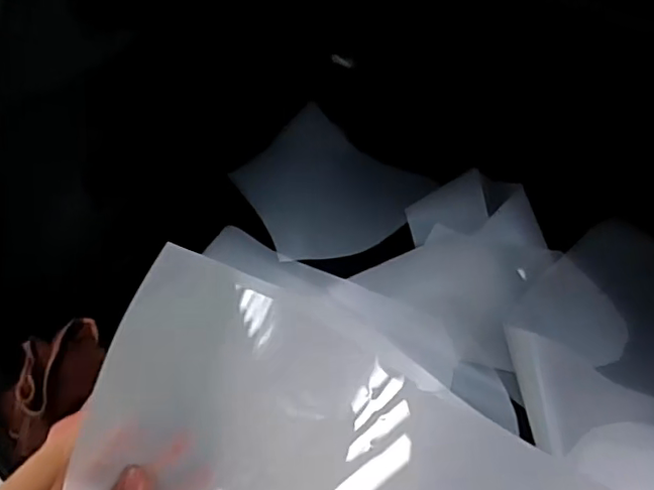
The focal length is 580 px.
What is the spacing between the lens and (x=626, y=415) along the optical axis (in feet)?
2.407

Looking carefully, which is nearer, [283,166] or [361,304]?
[361,304]

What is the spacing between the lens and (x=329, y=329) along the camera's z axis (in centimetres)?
81.5

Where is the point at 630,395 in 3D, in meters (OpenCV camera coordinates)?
(0.394, 0.196, 0.754)

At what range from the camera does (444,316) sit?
820 mm

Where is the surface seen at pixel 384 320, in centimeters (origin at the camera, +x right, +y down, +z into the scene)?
(8.1, 10.7, 82.6)

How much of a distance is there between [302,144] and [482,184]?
0.310 meters

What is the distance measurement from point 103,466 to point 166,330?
0.298 feet

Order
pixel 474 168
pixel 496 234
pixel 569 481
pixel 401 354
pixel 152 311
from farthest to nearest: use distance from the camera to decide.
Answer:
pixel 474 168 → pixel 496 234 → pixel 401 354 → pixel 569 481 → pixel 152 311

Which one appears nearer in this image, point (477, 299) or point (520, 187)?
point (477, 299)

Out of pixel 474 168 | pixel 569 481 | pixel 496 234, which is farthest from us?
pixel 474 168

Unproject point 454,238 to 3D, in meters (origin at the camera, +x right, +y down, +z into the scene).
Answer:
(0.197, -0.010, 0.898)

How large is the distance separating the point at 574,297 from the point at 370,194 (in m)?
0.349

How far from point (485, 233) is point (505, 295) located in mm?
109

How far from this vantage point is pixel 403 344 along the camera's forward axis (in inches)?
31.82

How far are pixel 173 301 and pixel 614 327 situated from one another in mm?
704

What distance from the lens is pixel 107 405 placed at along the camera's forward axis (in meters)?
0.357

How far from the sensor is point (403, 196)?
0.950 m

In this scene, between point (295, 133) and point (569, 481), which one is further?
point (295, 133)

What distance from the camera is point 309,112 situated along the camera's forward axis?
3.419ft

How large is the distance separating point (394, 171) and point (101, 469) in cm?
72.7

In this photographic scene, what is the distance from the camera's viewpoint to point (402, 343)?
0.809 meters

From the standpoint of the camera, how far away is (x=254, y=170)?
0.959m
